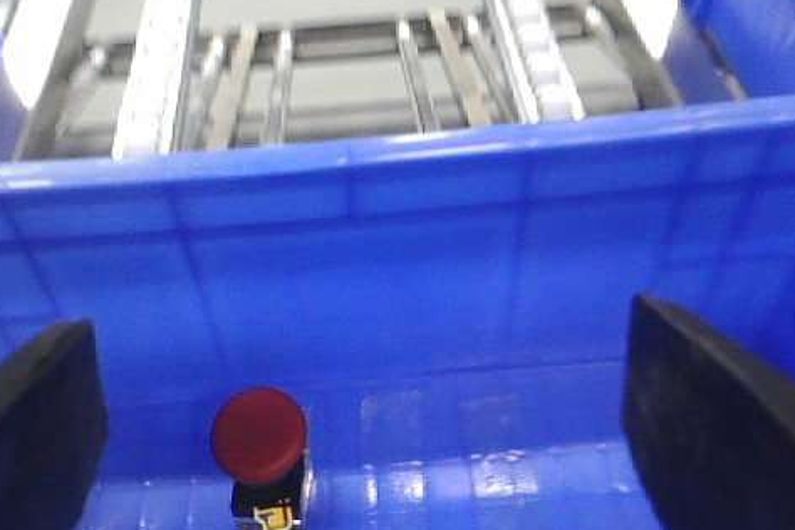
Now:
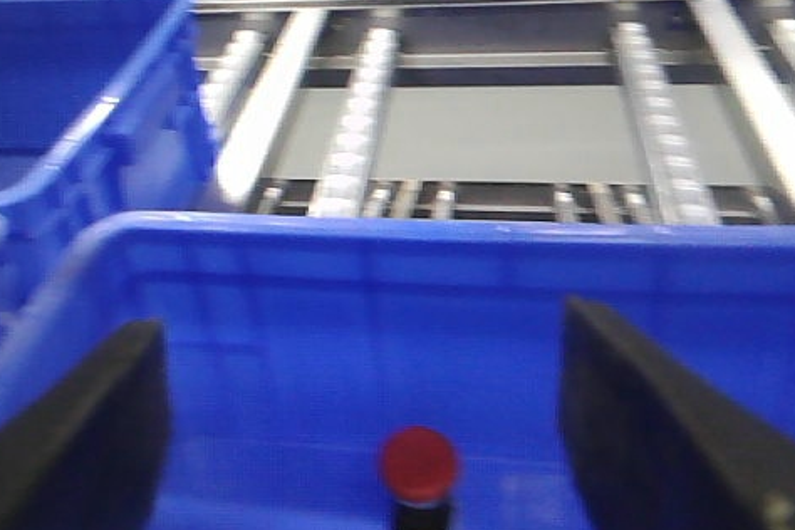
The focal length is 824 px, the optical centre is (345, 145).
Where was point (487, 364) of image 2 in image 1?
[334, 296]
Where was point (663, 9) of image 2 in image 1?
out of view
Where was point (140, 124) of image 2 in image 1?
out of view
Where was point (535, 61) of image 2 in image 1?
out of view
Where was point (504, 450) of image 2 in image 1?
[362, 373]
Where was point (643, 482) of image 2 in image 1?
on the gripper
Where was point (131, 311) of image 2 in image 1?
out of view
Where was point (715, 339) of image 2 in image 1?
[583, 240]
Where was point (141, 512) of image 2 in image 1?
on the gripper
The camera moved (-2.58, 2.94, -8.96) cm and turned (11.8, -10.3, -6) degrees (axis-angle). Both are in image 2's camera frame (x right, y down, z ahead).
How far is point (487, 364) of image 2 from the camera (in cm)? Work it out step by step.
Match in image 1: (334, 296)
Lens distortion: small
Without the rotation = (334, 296) rotated by (-11.8, 10.3, 6) degrees = (461, 490)
Disparity in y = 490 − 364 = 126 px
Pixels from centre = 490 − 145 = 345 px
Depth = (focal length × move down − pixels from centre × move ahead) / disparity = (824 × 2.94 − 345 × (-8.96)) / 126 = (2422.56 − (-3091.2)) / 126 = 5513.76 / 126 = 43.8 cm
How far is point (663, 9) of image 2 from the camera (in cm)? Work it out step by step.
Match in image 1: out of view, so can't triangulate
Depth ≈ 102.5 cm
